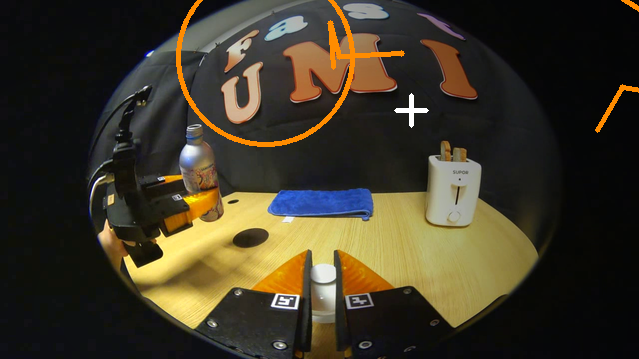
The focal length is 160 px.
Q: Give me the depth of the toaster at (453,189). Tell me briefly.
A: Roughly 26.3 cm from the viewpoint.
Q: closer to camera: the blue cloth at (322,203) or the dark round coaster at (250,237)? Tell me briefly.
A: The dark round coaster, by the look of it.
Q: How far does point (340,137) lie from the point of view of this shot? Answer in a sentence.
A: That's 55.3 cm.
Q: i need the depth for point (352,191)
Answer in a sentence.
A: Its depth is about 52.6 cm.
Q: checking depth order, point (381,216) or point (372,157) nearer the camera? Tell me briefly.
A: Point (381,216).
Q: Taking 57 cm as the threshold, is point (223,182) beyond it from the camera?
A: yes
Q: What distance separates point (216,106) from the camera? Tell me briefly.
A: 69.3 cm.
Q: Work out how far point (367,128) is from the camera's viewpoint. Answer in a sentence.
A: It's 50.4 cm away.
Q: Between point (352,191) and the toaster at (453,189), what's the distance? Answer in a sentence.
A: I'd say 32.5 cm.
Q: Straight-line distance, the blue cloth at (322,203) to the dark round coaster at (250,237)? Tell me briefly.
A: Straight line: 23.9 cm.
